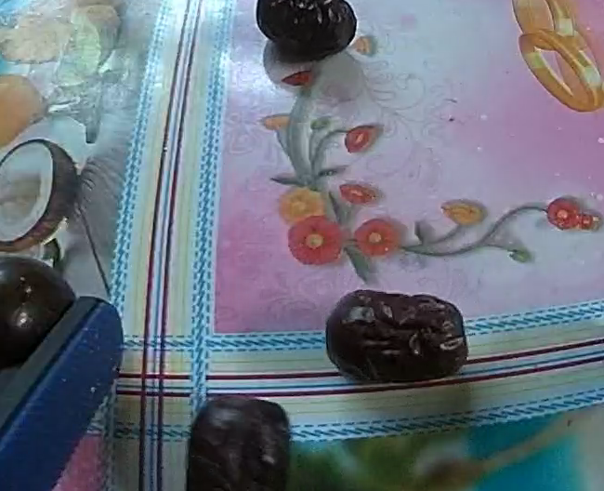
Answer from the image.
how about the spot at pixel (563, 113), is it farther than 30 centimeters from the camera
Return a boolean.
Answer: false
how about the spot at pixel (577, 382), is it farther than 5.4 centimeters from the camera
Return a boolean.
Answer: true
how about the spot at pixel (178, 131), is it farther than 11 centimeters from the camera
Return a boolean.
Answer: true
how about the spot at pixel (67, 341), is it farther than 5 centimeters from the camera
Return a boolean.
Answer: true
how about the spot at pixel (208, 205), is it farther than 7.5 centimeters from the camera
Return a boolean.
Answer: true
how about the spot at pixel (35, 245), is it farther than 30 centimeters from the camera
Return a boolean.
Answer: false
